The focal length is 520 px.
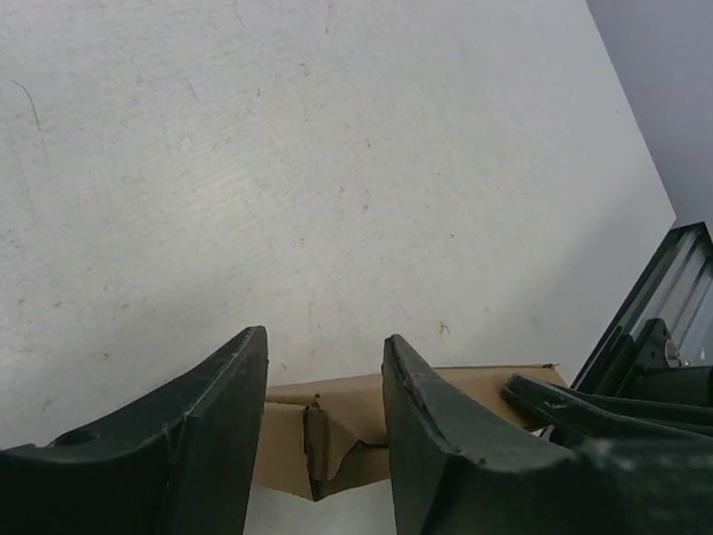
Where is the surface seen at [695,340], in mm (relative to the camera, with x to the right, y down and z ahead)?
(358, 77, 556)

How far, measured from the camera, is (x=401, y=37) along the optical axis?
0.343 meters

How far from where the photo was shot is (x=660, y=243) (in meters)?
0.551

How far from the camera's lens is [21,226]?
0.180 m

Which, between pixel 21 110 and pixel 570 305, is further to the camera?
pixel 570 305

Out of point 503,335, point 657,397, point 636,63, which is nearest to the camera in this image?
point 503,335

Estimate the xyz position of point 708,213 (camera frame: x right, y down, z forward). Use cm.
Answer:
(42.1, -6.5, 63.4)

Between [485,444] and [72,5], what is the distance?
23.1 cm

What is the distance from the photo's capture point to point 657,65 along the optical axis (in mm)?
604

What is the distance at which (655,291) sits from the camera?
0.519 m

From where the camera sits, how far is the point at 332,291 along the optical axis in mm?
261

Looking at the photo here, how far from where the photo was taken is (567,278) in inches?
16.23

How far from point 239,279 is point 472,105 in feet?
0.761

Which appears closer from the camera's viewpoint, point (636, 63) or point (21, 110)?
point (21, 110)

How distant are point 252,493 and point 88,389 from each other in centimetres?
7.9

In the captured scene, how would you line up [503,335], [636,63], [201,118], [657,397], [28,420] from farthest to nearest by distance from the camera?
[636,63], [657,397], [503,335], [201,118], [28,420]

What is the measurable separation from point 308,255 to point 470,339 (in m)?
0.124

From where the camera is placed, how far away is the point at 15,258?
0.176 metres

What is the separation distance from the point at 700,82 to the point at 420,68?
418mm

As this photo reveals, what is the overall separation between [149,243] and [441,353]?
17.3 cm

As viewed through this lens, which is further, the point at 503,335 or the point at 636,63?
the point at 636,63

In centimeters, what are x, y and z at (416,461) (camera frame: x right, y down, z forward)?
(0.9, 2.8, 7.5)

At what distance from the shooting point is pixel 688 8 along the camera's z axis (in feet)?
1.858
